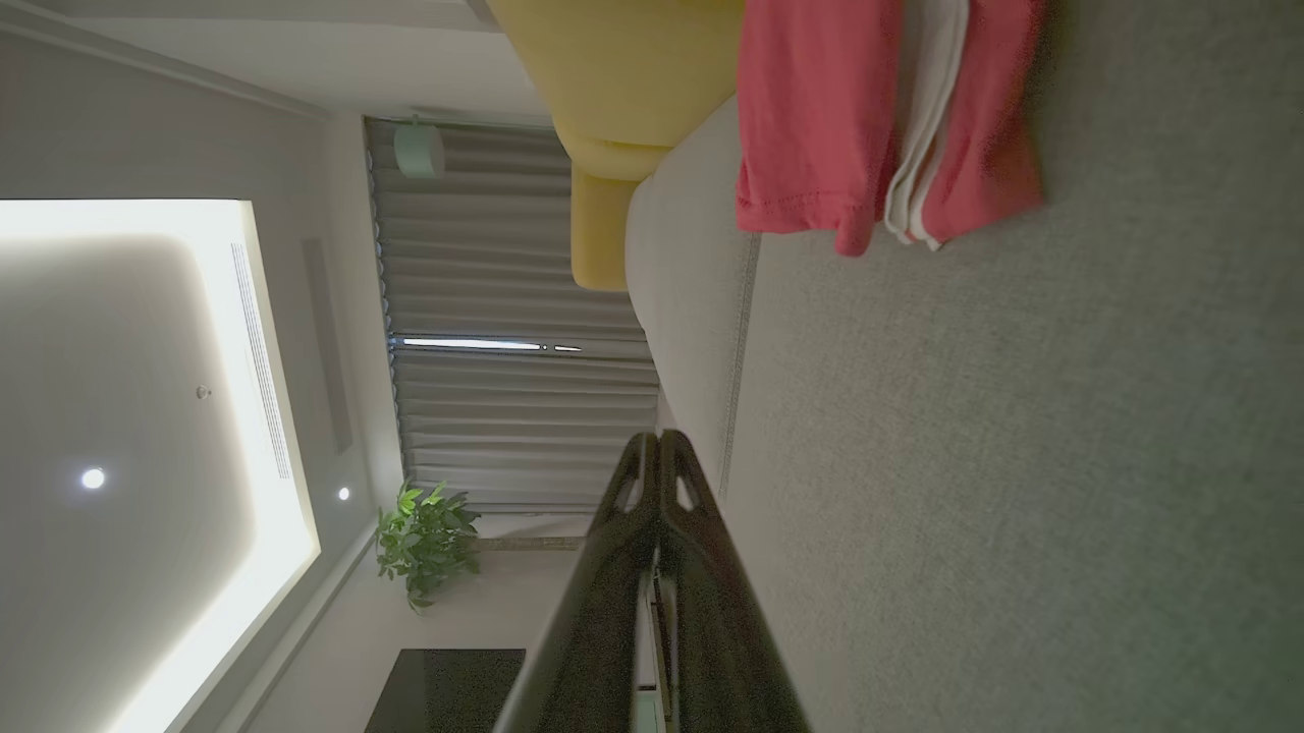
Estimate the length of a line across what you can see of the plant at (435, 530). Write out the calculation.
True size ≈ 72.8 cm
Endpoints: (380, 569), (466, 509)
Apparent size = sqrt((466 - 380)^2 + (569 - 509)^2) = 105 px
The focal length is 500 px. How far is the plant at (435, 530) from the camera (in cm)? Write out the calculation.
Distance = focal length * true size / apparent size = 500 * 72.8 / 105 = 346.7 cm
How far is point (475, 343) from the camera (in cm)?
375.4
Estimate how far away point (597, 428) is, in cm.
408.4
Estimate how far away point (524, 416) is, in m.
4.00
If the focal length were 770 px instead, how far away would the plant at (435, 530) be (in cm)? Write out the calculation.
Distance = focal length * true size / apparent size = 770 * 72.8 / 105 = 533.9 cm
